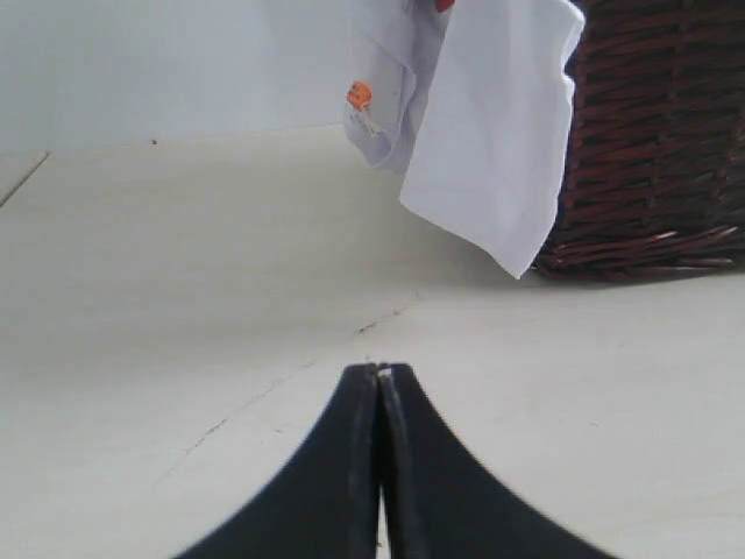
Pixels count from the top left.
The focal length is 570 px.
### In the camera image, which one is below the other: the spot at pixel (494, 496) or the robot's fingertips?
the spot at pixel (494, 496)

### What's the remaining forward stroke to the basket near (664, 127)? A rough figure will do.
23 cm

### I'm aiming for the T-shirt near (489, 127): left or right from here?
right

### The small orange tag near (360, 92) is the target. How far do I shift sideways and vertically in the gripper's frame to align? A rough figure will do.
left 1 cm / up 4 cm

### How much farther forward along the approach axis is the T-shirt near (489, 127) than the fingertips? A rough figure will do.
21 cm

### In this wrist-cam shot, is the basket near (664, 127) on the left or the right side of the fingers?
right

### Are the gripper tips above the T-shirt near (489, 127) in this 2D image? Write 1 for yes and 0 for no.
0

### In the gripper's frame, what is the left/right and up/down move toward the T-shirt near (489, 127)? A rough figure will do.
right 6 cm / up 3 cm

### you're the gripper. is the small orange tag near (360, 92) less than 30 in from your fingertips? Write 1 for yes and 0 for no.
1

